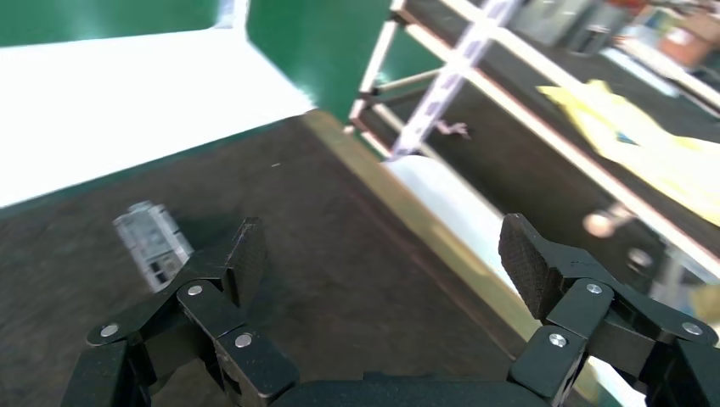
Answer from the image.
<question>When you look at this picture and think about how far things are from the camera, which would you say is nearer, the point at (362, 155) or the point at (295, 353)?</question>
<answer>the point at (295, 353)</answer>
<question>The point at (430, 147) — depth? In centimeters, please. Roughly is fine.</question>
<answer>roughly 120 centimetres</answer>
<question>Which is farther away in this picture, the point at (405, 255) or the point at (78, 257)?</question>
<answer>the point at (405, 255)</answer>
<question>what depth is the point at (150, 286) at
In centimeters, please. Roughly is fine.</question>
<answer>roughly 30 centimetres</answer>
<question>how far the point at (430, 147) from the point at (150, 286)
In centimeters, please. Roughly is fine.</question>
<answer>roughly 102 centimetres</answer>
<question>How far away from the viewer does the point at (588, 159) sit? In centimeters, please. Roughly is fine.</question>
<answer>roughly 79 centimetres</answer>
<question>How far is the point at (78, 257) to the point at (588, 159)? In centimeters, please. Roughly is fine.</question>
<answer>roughly 89 centimetres</answer>
